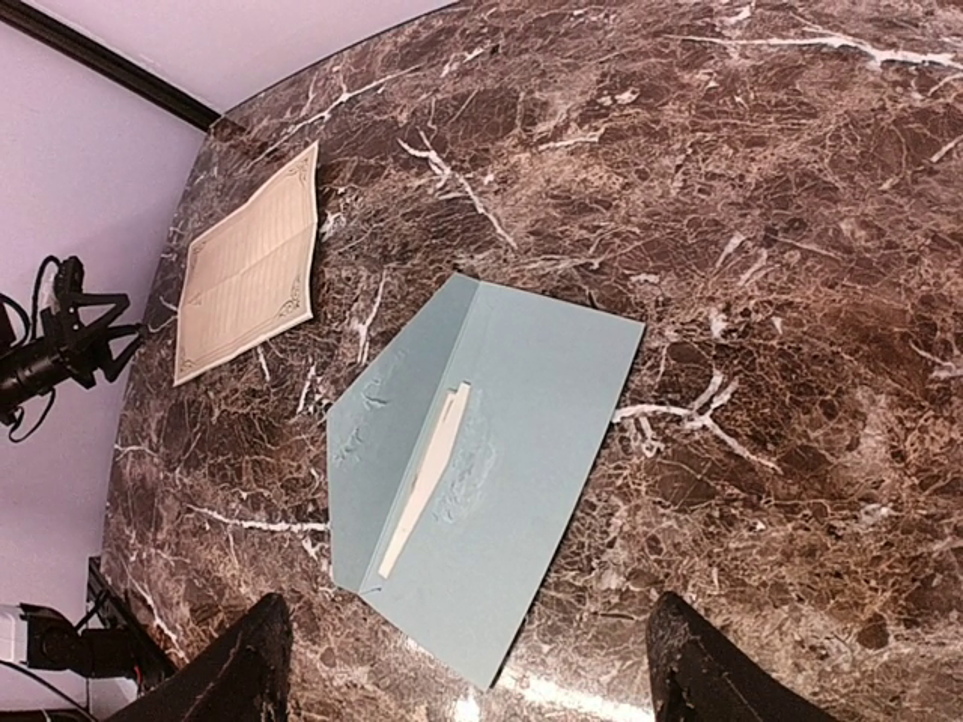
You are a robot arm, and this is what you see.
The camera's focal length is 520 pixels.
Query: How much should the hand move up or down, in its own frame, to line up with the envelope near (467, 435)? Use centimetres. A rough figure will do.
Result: down 8
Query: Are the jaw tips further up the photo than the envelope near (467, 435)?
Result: no
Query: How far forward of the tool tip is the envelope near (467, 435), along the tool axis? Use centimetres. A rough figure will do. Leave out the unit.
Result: 19
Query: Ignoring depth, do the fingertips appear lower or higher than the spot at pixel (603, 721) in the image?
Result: higher
